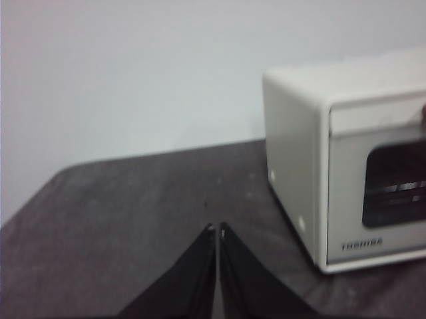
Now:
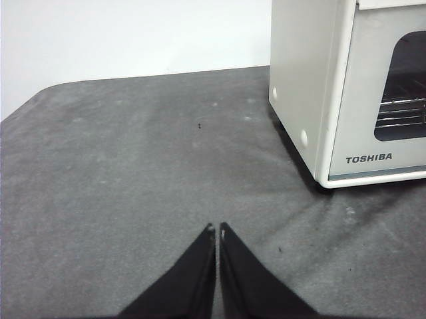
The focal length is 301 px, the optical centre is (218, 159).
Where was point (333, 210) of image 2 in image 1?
[335, 292]
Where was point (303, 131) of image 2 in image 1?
[300, 217]
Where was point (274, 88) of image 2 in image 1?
[272, 172]
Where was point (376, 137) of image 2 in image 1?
[365, 227]
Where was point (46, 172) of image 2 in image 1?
[65, 260]
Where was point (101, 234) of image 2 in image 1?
out of view
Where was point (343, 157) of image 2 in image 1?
[338, 245]
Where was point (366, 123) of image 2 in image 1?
[353, 216]
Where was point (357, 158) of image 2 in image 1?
[350, 245]
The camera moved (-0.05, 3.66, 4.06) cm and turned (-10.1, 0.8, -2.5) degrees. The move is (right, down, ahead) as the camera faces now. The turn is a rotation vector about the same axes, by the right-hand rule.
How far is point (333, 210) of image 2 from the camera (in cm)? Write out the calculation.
In image 1: (335, 292)
Lens distortion: small
Corrected for the turn = (335, 292) rotated by (10.1, -0.8, 2.5) degrees = (319, 237)
Disparity in y = 237 - 210 = 27 px
Pixels from centre = 237 - 159 = 78 px
Depth = (focal length * move down - pixels from centre * move ahead) / disparity = (301 * 3.66 - 78 * 4.06) / 27 = (1101.66 - 316.68) / 27 = 784.98 / 27 = 29.1 cm
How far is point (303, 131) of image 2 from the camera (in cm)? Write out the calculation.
In image 1: (300, 217)
Lens distortion: small
Corrected for the turn = (300, 217) rotated by (10.1, -0.8, 2.5) degrees = (293, 166)
Disparity in y = 166 - 131 = 35 px
Pixels from centre = 166 - 159 = 7 px
Depth = (focal length * move down - pixels from centre * move ahead) / disparity = (301 * 3.66 - 7 * 4.06) / 35 = (1101.66 - 28.42) / 35 = 1073.24 / 35 = 30.7 cm
